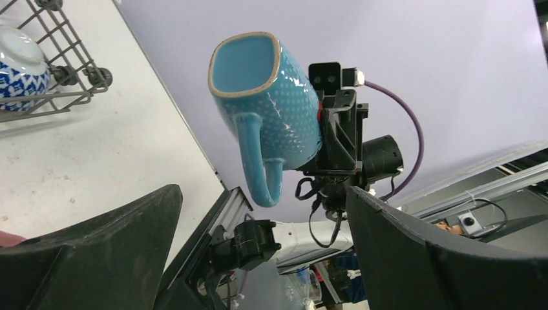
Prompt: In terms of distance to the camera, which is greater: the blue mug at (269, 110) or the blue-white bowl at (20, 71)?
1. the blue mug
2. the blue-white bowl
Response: 2

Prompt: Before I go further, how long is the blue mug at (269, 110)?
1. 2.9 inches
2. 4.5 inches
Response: 2

